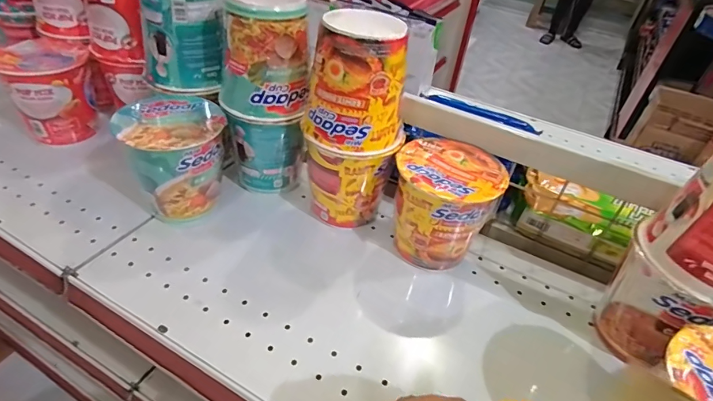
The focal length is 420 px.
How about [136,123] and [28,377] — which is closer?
[136,123]

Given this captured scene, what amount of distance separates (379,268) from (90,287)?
0.283 metres

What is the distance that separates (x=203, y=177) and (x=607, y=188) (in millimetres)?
456

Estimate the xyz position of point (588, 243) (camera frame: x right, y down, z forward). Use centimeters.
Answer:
(25.9, 4.8, 46.6)

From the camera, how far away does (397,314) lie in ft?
1.327

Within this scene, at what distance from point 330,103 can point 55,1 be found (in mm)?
406

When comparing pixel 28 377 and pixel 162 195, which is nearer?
pixel 162 195

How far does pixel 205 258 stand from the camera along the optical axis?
43.7cm

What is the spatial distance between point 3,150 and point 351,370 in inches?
19.96

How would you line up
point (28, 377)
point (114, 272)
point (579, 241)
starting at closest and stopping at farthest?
point (114, 272), point (579, 241), point (28, 377)

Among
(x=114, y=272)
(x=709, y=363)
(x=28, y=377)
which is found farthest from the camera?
(x=28, y=377)

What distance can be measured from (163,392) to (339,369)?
340 millimetres

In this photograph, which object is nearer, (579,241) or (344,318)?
(344,318)

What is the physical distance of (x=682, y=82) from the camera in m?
1.885

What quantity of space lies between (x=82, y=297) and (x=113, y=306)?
0.157 ft

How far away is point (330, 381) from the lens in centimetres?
35.0

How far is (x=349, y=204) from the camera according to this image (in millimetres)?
460

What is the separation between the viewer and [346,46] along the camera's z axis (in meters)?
0.354

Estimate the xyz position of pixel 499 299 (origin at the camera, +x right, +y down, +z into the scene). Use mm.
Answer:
(145, 101, 426)

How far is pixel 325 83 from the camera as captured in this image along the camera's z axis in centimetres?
38.2

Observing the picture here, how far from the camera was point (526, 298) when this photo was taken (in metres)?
0.436

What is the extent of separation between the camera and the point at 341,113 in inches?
15.36

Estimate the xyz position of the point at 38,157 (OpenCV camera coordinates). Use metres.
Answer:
(-0.399, -0.054, 0.525)
